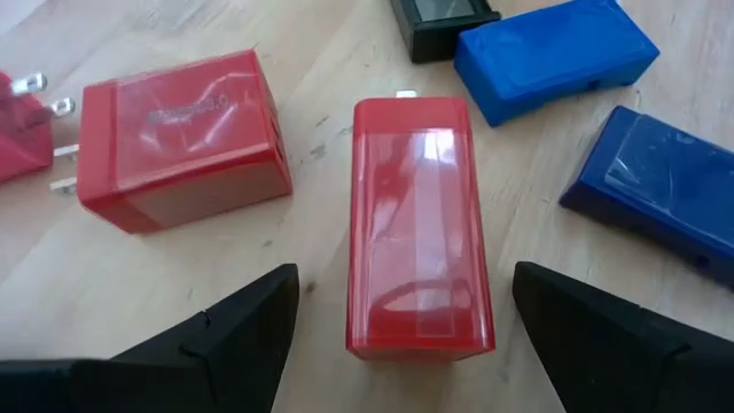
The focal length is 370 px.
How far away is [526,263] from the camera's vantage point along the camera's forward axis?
0.10 m

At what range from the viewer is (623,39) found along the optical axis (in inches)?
5.23

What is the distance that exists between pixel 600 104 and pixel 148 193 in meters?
0.16

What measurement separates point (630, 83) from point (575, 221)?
6.6cm

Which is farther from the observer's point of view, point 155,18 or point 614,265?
point 155,18

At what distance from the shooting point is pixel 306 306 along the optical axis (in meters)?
0.11

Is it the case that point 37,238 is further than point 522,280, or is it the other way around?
point 37,238

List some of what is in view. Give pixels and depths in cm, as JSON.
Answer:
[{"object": "red block", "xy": [419, 224], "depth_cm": 7.7}, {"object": "light blue block", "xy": [555, 57], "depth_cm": 13.1}, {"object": "dark blue block", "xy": [664, 188], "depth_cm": 10.7}]

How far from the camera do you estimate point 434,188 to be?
0.08 metres

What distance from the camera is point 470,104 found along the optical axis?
144 mm

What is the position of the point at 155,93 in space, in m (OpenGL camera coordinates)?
(-0.068, 0.037, -0.117)

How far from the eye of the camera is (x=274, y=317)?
8.7 centimetres

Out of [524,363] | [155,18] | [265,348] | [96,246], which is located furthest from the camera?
[155,18]

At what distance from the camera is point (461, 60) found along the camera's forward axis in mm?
142

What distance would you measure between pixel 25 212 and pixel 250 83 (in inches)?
3.81

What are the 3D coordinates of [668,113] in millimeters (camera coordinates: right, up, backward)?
(112, 37, -138)

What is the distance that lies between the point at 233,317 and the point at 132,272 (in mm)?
71

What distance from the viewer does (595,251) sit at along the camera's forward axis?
117 millimetres
